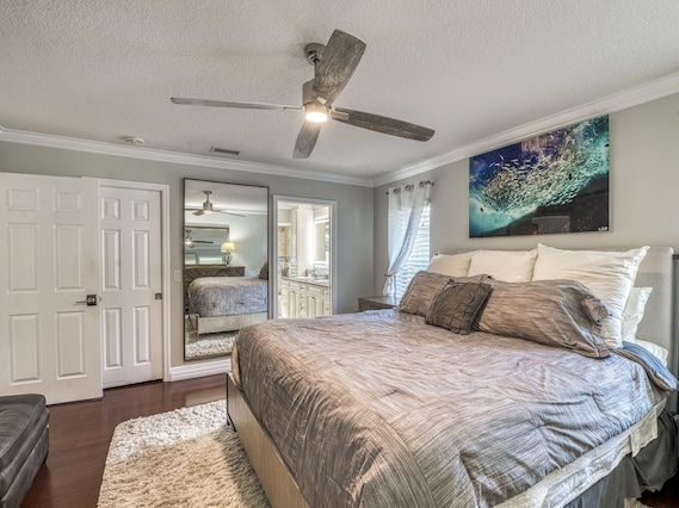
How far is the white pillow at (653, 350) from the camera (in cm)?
201.9
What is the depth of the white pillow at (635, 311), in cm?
207.2
